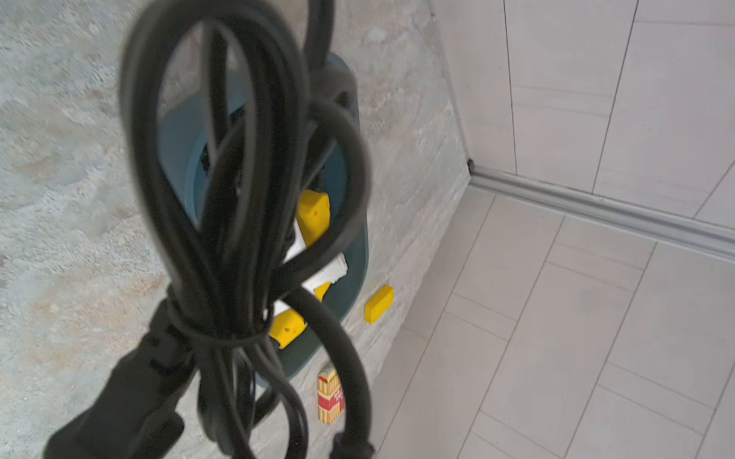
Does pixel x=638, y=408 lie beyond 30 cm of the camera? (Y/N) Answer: Y
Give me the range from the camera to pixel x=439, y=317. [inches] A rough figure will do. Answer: About 32 in from the camera.
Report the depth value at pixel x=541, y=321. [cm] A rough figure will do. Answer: Roughly 76 cm.
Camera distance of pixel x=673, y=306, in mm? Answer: That's 715 mm.
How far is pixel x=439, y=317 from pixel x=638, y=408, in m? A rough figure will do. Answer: My estimate is 0.32 m.
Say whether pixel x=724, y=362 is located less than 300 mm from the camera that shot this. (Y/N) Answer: N
